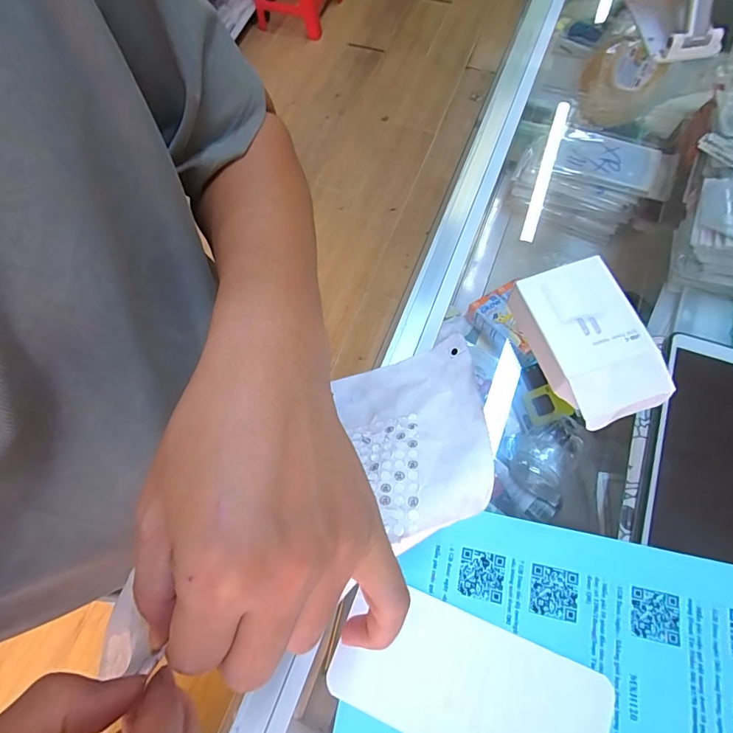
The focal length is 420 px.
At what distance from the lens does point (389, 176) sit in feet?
5.541

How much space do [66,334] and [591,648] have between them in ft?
1.106

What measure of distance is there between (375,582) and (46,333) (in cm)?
17.8

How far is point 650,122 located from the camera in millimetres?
633

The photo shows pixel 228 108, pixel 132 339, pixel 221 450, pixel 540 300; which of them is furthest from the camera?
pixel 540 300

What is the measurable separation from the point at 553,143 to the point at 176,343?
2.993ft

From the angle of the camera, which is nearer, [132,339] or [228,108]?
[132,339]

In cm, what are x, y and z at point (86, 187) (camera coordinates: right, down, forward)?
(-12.0, -7.6, 17.9)

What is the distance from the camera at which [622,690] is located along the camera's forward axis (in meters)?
0.247

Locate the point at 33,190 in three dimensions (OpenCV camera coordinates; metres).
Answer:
(-0.127, -0.067, 0.160)

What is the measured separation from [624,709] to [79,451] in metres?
0.345

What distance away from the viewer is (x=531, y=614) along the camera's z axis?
26.4 centimetres

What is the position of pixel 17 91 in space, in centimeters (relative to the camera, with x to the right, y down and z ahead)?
(-12.5, -9.8, 15.0)

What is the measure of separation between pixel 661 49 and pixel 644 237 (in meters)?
0.339

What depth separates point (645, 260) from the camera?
71.2 cm

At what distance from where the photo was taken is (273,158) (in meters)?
0.286

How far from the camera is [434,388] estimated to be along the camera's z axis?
267 millimetres

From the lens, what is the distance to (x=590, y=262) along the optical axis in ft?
1.015

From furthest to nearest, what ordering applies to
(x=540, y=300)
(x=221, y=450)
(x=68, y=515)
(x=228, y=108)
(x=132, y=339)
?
(x=540, y=300) > (x=228, y=108) > (x=68, y=515) > (x=132, y=339) > (x=221, y=450)

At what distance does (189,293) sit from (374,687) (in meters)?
0.271

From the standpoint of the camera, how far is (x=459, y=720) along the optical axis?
0.814 feet

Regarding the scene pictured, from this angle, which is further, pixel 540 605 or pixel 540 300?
pixel 540 300

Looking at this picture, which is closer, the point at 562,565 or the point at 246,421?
the point at 246,421
